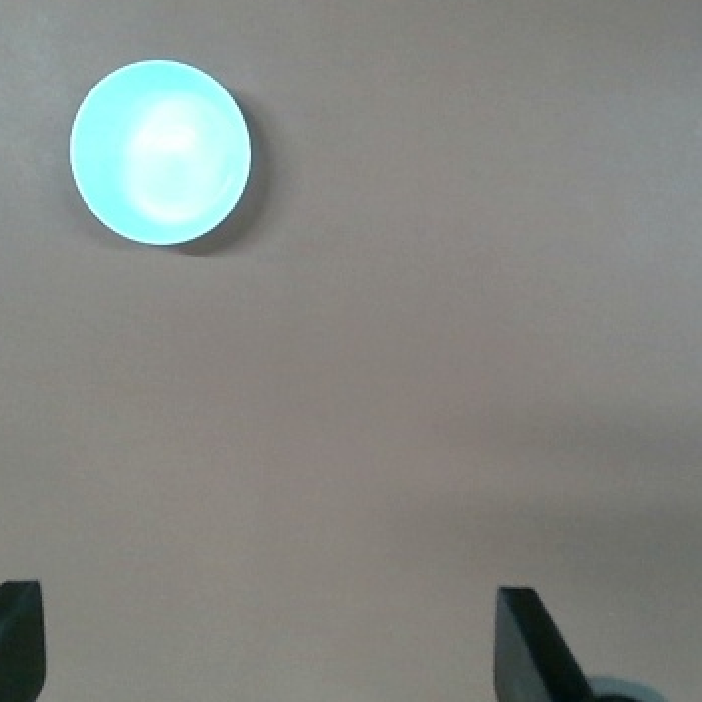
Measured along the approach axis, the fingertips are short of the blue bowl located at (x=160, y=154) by 39.9 cm.
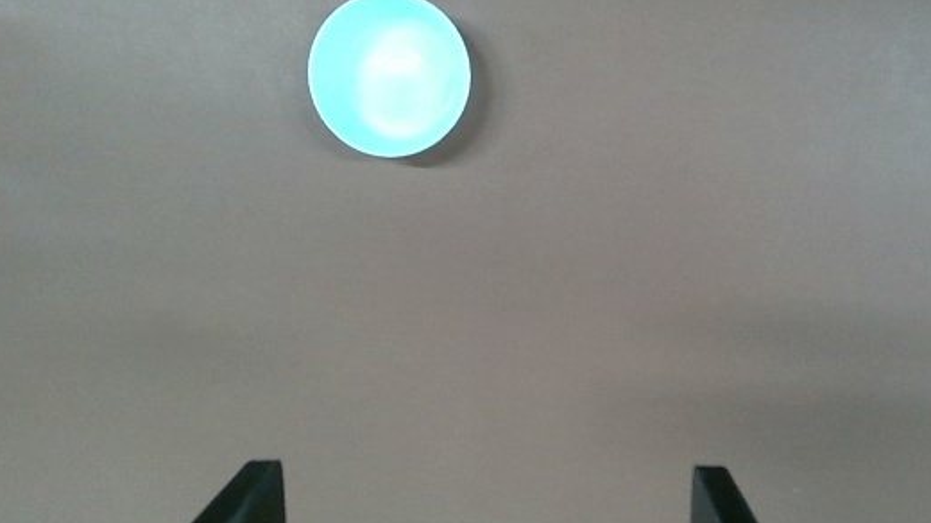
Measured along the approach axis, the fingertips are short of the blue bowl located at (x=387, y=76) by 39.9 cm.
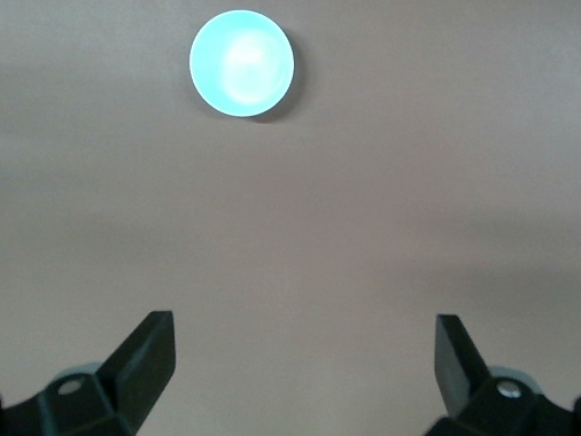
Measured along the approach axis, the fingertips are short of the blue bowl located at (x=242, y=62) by 39.9 cm.
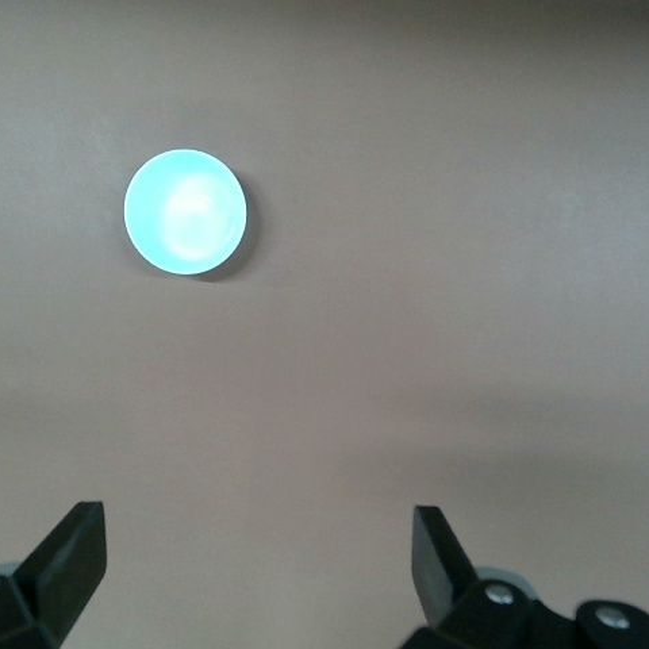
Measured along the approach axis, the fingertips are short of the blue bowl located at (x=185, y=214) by 40.1 cm.
